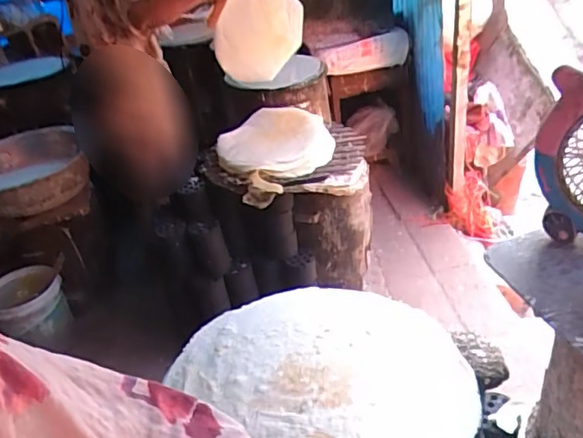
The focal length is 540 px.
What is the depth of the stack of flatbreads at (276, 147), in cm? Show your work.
Edge pixels: (216, 143), (335, 143)
True span ≈ 37.5 cm
Span in pixels = 335 − 216 = 119 px
Depth = focal length × true span / span in pixels = 540 × 37.5 / 119 = 170.2 cm
